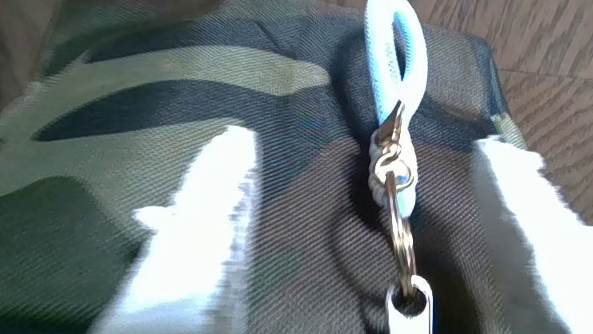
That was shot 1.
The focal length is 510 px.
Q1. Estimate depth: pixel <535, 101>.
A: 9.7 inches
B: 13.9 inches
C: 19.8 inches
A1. A

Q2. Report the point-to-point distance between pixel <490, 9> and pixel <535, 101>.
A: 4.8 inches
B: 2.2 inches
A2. B

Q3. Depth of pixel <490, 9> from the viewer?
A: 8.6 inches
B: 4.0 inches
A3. A

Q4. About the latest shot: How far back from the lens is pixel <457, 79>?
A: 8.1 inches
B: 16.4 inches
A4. A

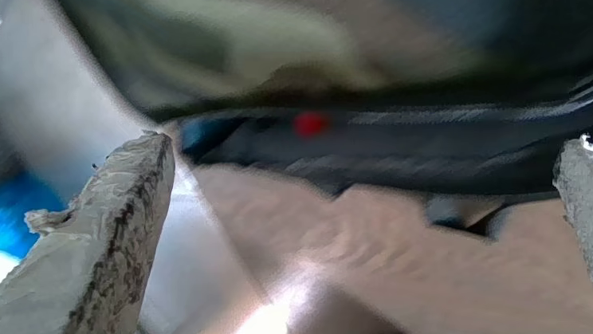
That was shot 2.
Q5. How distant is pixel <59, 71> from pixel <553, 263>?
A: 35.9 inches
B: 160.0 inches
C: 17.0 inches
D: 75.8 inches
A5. A

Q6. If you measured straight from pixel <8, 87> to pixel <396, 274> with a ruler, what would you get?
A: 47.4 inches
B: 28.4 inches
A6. A

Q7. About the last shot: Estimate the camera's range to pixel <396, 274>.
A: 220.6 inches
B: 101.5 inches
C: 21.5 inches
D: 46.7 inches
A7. C

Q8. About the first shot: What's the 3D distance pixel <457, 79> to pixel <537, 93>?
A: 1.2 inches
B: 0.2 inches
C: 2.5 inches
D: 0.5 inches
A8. C

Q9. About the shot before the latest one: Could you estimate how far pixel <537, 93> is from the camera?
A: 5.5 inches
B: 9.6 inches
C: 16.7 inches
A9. B

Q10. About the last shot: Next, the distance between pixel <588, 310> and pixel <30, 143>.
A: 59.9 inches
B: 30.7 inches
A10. A

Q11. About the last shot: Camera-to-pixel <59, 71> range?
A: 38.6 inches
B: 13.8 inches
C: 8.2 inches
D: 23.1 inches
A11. A

